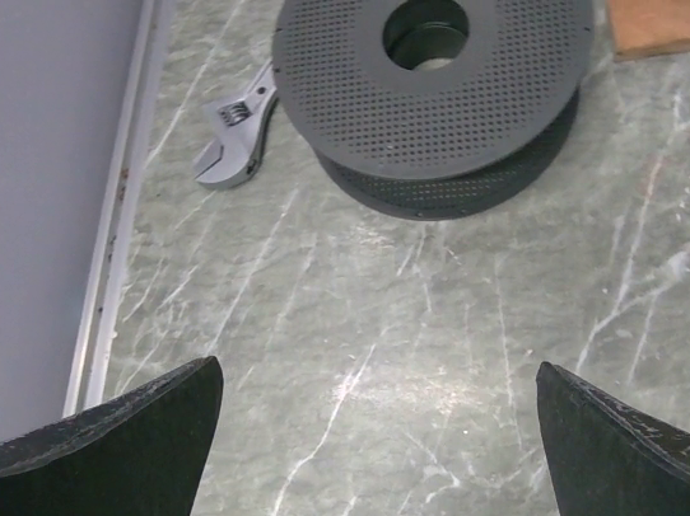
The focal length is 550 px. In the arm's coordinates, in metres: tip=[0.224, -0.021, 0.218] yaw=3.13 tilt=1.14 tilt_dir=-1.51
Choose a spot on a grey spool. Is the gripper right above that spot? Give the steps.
Grey spool: at (422, 136)
Spot straight below the gripper: (439, 415)
Gap right in the image ≈ -0.003 m
Gap up in the image ≈ 0.157 m
Image right, in the arm's axes = (cos(yaw), sin(yaw)) = (cos(3.13), sin(3.13)) = (-1.000, 0.012)
Image up, in the arm's axes = (-sin(yaw), cos(yaw)) = (-0.012, -1.000)
Move = gap right × image right + gap up × image up = -0.003 × (-1.000, 0.012) + 0.157 × (-0.012, -1.000) = (0.001, -0.157) m
Goal = tip + move = (0.224, -0.021) + (0.001, -0.157) = (0.225, -0.178) m
Distance to move = √(0.001² + (-0.157)²) = 0.157 m
Lined up (within 0.02 m)? 0.157 ≥ 0.02, so no
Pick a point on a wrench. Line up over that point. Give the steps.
Wrench: at (237, 115)
Spot straight below the gripper: (439, 415)
Gap right in the image ≈ -0.149 m
Gap up in the image ≈ 0.221 m
Image right, in the arm's axes = (cos(yaw), sin(yaw)) = (cos(3.13), sin(3.13)) = (-1.000, 0.012)
Image up, in the arm's axes = (-sin(yaw), cos(yaw)) = (-0.012, -1.000)
Move = gap right × image right + gap up × image up = -0.149 × (-1.000, 0.012) + 0.221 × (-0.012, -1.000) = (0.146, -0.223) m
Goal = tip + move = (0.224, -0.021) + (0.146, -0.223) = (0.370, -0.244) m
Distance to move = √(0.146² + (-0.223)²) = 0.267 m
Lined up already (within 0.02 m)? 0.267 ≥ 0.02, so no
